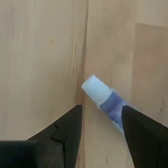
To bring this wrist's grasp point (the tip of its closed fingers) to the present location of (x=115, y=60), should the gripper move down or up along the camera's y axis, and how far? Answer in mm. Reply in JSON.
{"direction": "up", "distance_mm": 42}

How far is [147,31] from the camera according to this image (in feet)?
0.482

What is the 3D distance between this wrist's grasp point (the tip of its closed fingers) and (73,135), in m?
0.043

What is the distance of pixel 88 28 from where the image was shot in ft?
0.459

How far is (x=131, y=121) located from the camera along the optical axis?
0.280 ft

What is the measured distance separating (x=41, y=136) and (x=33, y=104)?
0.079 meters

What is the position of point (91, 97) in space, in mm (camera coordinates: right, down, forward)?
(7, 11, 129)

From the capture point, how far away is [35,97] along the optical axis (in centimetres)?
13.6

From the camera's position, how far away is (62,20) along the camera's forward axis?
137mm

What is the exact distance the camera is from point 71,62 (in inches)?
5.47

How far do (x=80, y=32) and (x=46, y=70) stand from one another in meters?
0.046

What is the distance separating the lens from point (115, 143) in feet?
0.476

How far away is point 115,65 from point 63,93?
0.056m

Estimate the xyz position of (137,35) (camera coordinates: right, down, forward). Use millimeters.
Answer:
(52, -48, 146)

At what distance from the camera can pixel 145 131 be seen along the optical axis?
7.0 cm

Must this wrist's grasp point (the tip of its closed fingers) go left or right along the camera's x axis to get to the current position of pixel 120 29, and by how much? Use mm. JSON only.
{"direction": "right", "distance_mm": 19}

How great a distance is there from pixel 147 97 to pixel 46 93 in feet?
0.320

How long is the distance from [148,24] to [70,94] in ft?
0.337

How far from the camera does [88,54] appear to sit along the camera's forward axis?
0.141 metres

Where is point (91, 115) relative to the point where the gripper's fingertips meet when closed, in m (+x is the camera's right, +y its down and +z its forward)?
(-0.008, 0.010, 0.034)

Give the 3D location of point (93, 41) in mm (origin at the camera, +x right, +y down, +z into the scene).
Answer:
(9, -39, 141)
